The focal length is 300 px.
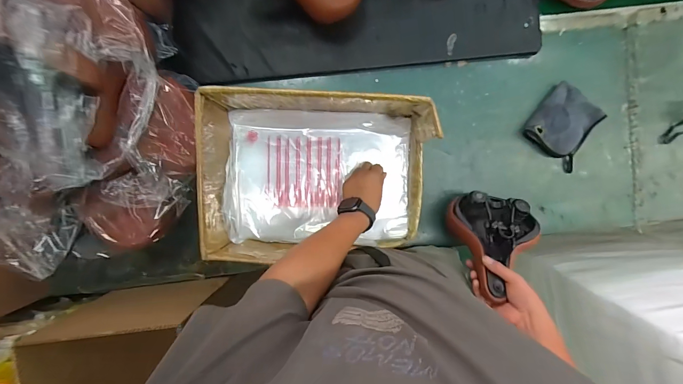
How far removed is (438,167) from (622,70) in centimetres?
50.8

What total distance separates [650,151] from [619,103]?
0.471 feet

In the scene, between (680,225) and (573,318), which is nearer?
(573,318)

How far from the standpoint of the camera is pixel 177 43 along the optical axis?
677mm

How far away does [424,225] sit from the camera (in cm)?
75.9

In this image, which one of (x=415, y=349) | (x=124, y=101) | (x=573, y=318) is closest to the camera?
(x=415, y=349)

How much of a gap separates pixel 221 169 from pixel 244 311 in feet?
1.149

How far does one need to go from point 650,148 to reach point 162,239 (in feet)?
3.879

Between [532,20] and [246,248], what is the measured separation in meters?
0.838

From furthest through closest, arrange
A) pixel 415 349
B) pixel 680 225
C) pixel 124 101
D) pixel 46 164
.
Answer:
pixel 680 225 → pixel 124 101 → pixel 46 164 → pixel 415 349

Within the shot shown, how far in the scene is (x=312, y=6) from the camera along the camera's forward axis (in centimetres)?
63.3

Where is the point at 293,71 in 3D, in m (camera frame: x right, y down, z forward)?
(-0.112, -0.279, 0.702)

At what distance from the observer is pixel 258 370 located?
0.229 meters

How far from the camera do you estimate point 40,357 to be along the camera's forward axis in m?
0.543

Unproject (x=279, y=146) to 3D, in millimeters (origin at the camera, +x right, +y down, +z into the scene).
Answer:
(-141, -103, 694)

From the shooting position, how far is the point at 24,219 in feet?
1.732

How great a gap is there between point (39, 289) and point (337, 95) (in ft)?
2.976

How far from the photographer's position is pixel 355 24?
70.1 cm

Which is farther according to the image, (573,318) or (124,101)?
(573,318)

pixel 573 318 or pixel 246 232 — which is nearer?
pixel 246 232

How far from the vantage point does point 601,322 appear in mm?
814

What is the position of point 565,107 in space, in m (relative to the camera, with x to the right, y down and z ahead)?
(0.536, -0.202, 0.728)

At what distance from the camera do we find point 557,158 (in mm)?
753
